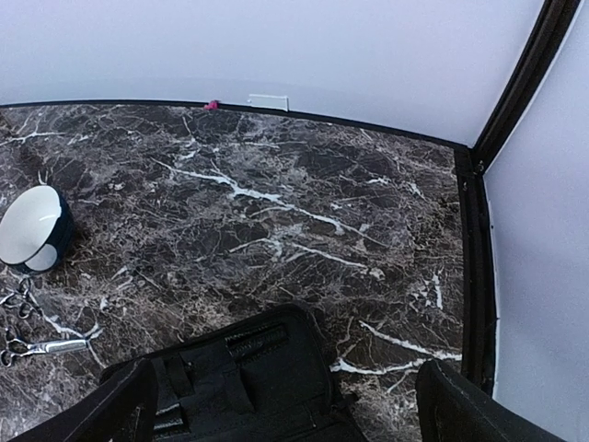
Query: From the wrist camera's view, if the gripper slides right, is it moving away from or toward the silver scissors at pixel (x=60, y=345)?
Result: away from
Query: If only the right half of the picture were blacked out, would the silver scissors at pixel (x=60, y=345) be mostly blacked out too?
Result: no
